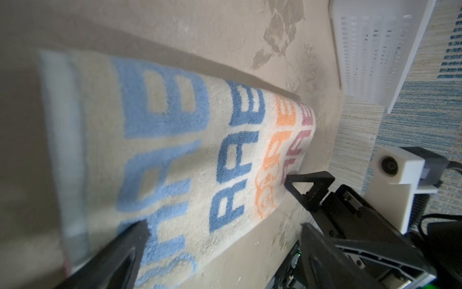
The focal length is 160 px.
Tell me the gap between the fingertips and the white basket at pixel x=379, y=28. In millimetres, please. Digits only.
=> 324
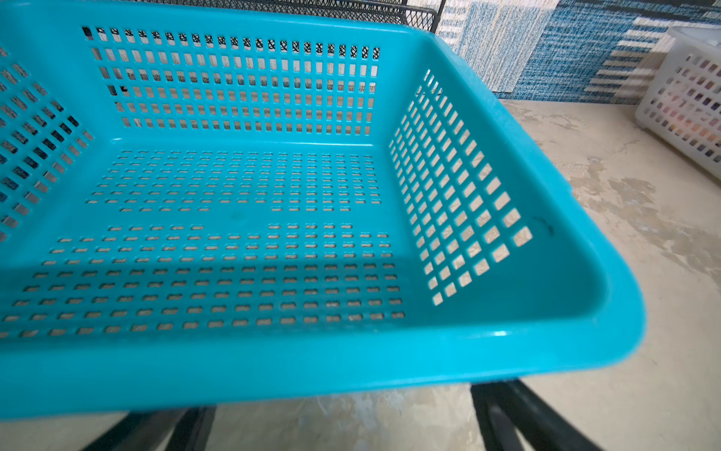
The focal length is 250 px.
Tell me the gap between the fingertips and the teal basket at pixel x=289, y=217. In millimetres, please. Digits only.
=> 142
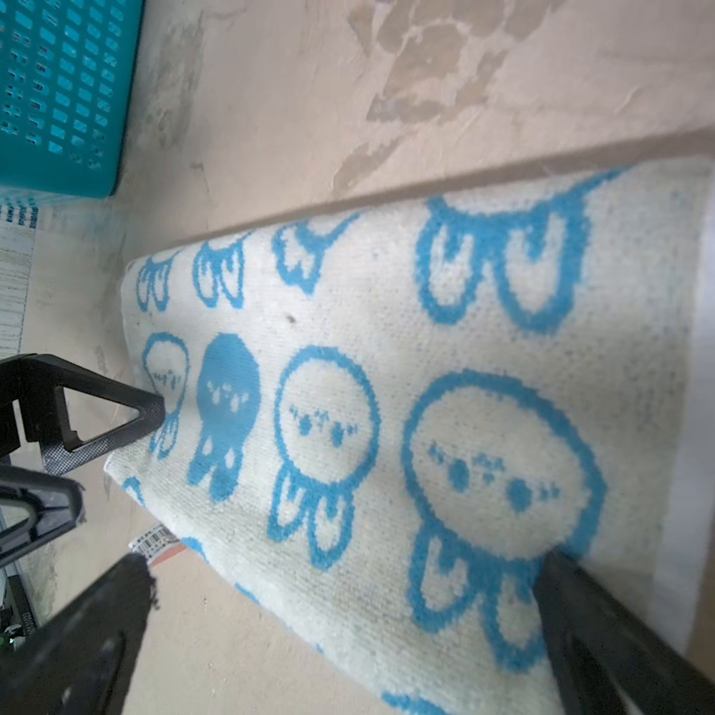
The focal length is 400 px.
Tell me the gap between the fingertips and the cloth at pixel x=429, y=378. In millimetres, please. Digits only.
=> 55
